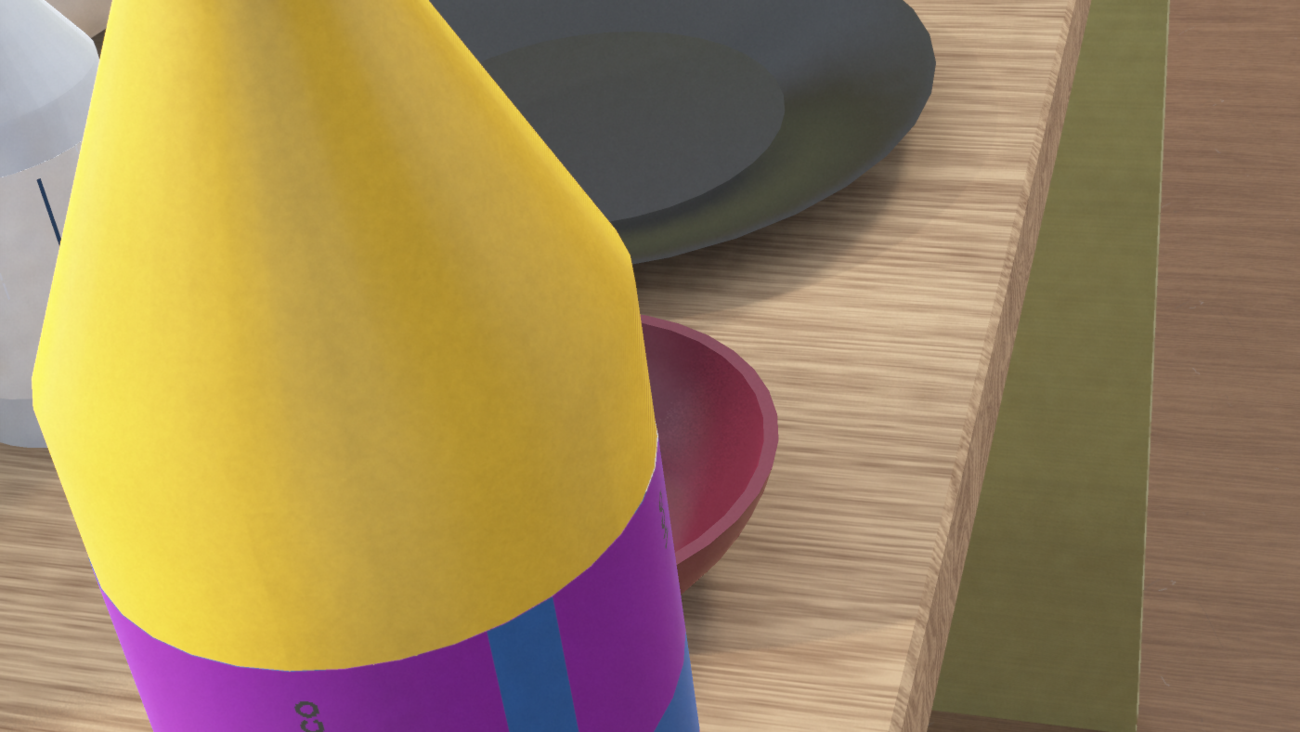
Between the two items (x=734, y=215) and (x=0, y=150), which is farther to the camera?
(x=734, y=215)

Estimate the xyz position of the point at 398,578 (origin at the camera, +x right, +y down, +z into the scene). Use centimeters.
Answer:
(-2.6, 2.2, 20.3)

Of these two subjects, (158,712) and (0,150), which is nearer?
(158,712)

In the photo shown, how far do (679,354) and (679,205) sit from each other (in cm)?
10.2

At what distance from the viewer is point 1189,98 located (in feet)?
6.506

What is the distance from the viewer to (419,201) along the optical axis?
0.642ft

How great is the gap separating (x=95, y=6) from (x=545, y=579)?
18.23 inches

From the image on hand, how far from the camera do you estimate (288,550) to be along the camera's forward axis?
19.9 centimetres

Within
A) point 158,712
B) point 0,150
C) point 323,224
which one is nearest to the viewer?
point 323,224

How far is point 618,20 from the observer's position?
0.622 metres

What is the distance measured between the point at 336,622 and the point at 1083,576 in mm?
1082

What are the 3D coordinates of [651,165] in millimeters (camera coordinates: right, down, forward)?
(0, -56, 548)

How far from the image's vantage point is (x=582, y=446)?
0.689 ft

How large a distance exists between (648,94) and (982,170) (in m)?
0.108

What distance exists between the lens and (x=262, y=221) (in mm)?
191

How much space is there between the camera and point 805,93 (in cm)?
56.7

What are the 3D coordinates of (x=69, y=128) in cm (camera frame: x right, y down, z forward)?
(-13.2, -5.4, 44.2)

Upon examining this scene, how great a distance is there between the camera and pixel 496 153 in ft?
0.670

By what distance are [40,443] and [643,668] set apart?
0.940 feet

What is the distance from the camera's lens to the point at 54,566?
1.447ft

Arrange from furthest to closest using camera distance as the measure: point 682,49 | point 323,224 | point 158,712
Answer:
point 682,49 > point 158,712 > point 323,224

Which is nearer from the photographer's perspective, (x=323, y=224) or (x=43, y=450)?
(x=323, y=224)

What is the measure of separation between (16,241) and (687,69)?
0.735ft
